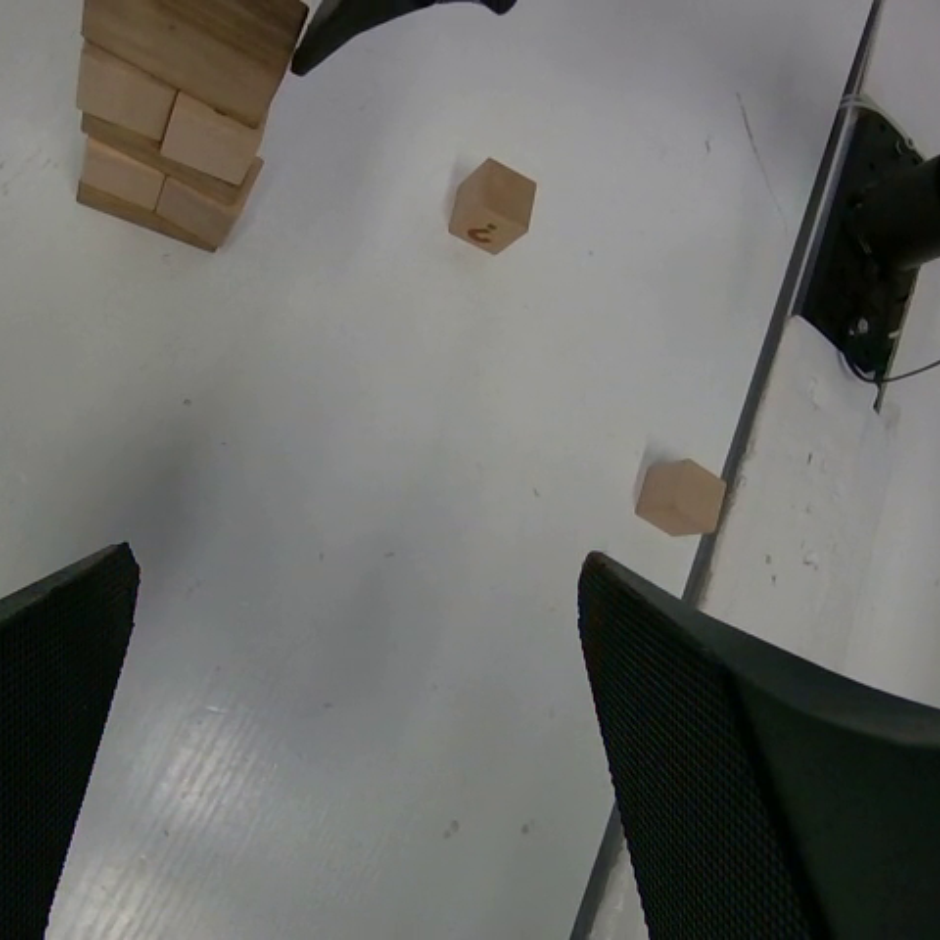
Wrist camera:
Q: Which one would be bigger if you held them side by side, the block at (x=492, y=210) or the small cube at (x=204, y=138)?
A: The block
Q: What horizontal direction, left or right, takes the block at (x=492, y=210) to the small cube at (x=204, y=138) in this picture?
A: Left
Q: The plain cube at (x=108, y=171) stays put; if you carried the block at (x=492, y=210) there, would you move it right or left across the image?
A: Left
